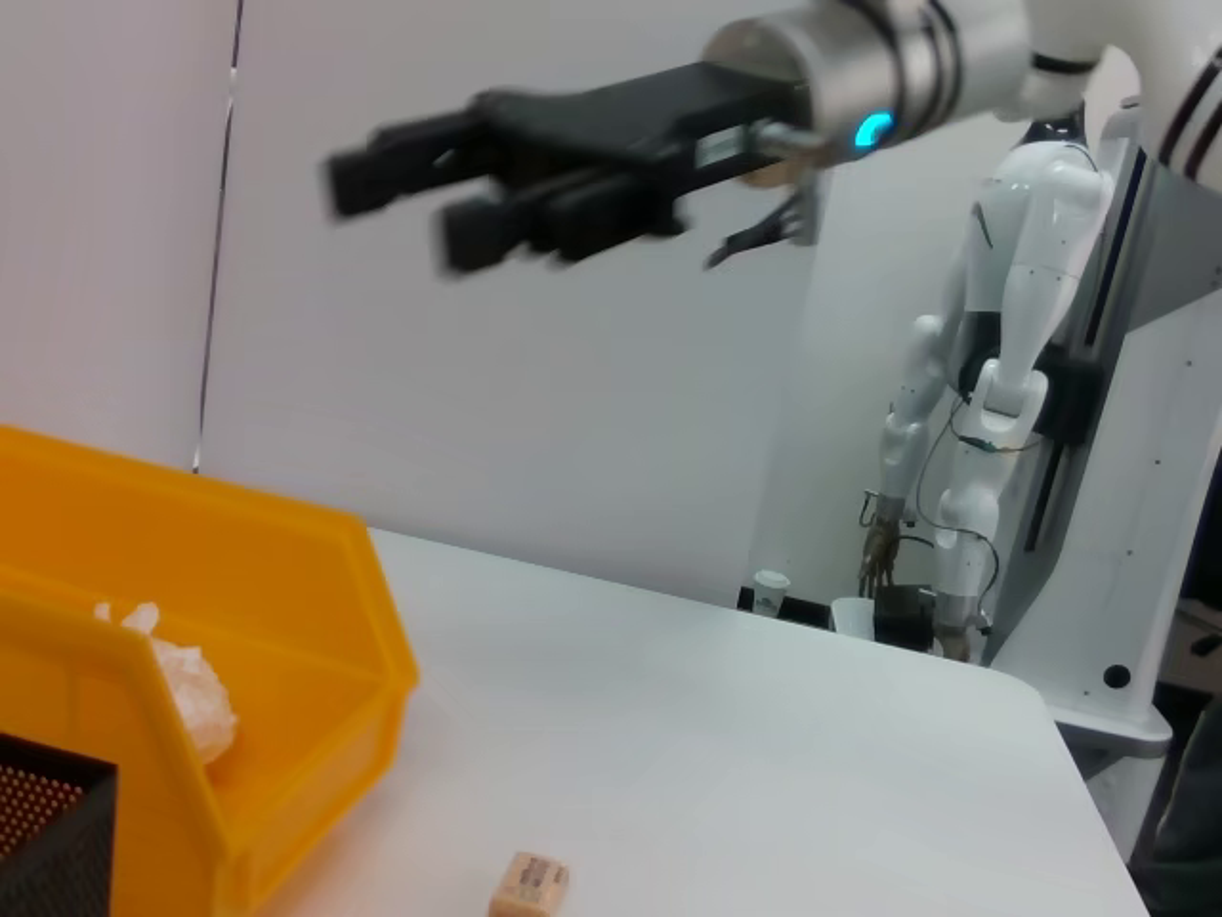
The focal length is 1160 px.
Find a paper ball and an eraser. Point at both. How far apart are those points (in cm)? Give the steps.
Paper ball: pixel (193, 698), depth ≈ 44.7 cm
Eraser: pixel (529, 885), depth ≈ 43.4 cm
Difference in the image plane ≈ 14.5 cm
Depth difference = 44.7 - 43.4 = 1.3 cm
Straight-line distance = √(difference in the image plane² + depth difference²) = √(14.5² + 1.3²) = 14.6 cm
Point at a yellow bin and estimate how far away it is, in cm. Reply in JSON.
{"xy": [289, 633], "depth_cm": 47.3}
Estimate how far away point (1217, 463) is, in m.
1.952
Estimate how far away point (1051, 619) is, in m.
1.944
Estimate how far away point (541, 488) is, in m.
0.813
